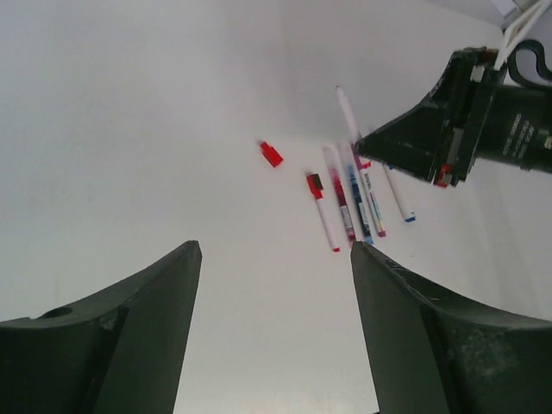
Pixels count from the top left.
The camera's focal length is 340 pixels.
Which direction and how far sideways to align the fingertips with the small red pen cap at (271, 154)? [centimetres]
0.6 cm left
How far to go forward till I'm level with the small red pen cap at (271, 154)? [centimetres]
24.0 cm
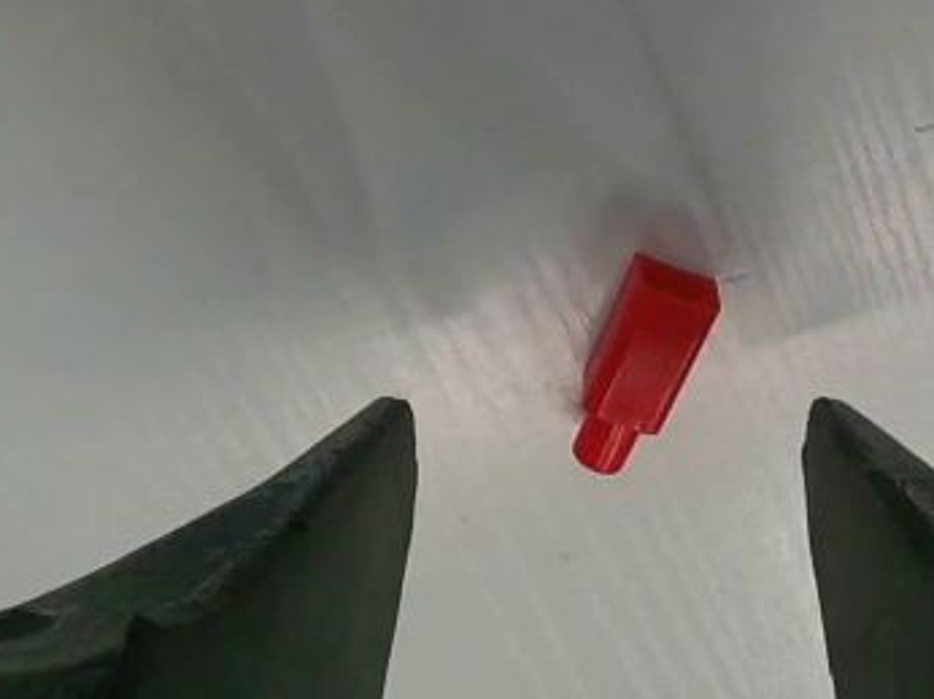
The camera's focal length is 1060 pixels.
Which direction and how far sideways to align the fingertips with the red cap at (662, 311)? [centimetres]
0.8 cm right
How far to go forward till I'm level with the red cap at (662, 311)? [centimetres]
1.4 cm
